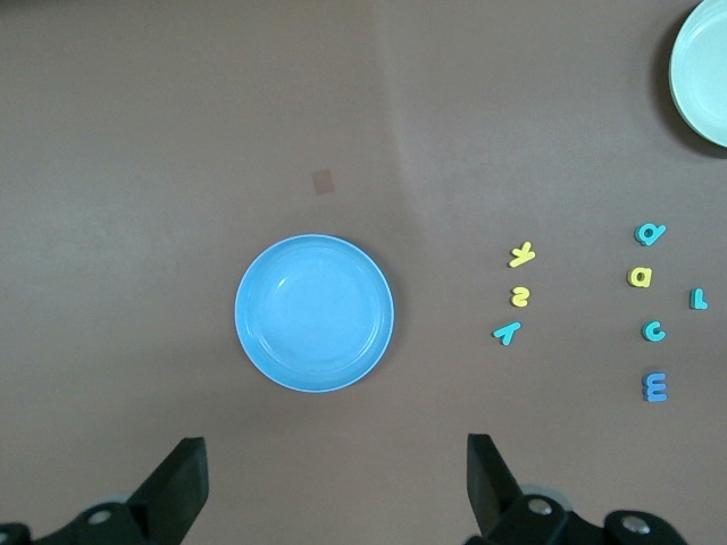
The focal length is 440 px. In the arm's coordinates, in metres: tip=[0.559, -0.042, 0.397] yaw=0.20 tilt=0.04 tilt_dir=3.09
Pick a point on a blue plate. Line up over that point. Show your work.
Blue plate: pixel (315, 315)
Going straight down, the gripper lands at: (370, 301)
Error right in the image ≈ -0.072 m
Error up in the image ≈ -0.016 m
Image right, in the arm's axes = (cos(yaw), sin(yaw)) = (cos(0.20), sin(0.20)) = (0.980, 0.199)
Image up, in the arm's axes = (-sin(yaw), cos(yaw)) = (-0.199, 0.980)
Move = error right * image right + error up * image up = -0.072 * (0.980, 0.199) + (-0.016) * (-0.199, 0.980) = (-0.067, -0.030) m
Target = tip + move = (0.559, -0.042) + (-0.067, -0.030) = (0.492, -0.072) m
Length of the move = sqrt((-0.067)^2 + (-0.030)^2) = 0.073 m
Lined up already (within 0.02 m)? 0.073 >= 0.02, so no
